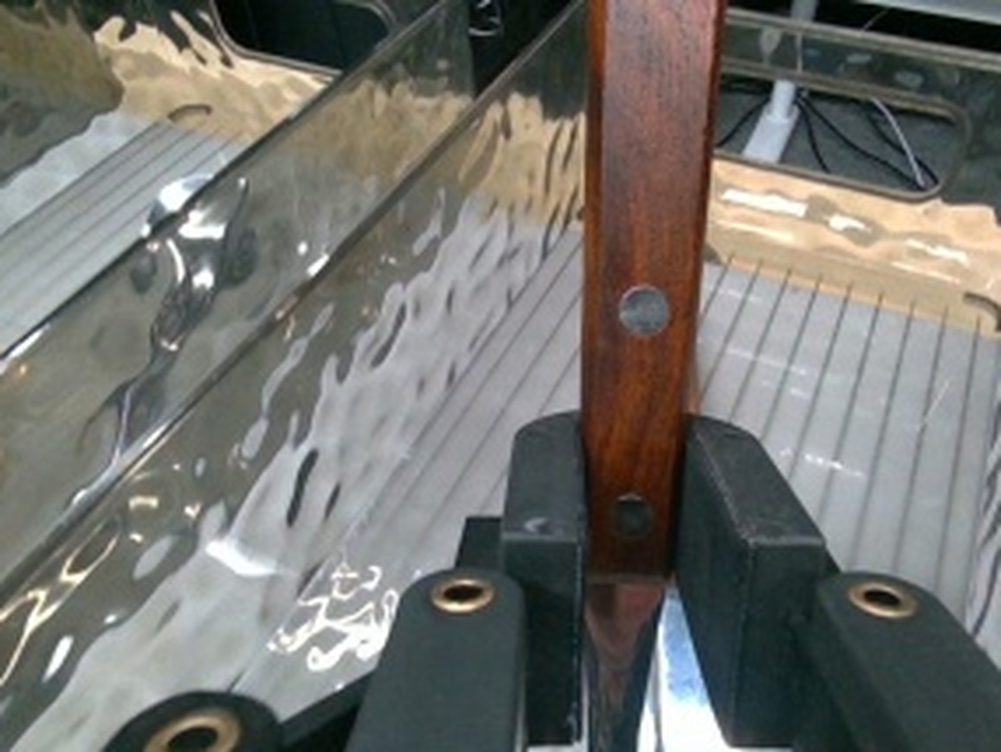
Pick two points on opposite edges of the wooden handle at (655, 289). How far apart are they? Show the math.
Actual span ≈ 1.2 cm
Edges: (586, 288), (698, 291)
Span in the image = √((698 - 586)² + (291 - 288)²) = 112 px
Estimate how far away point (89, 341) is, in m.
0.15
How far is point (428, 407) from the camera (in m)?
0.22
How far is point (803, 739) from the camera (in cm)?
7.3
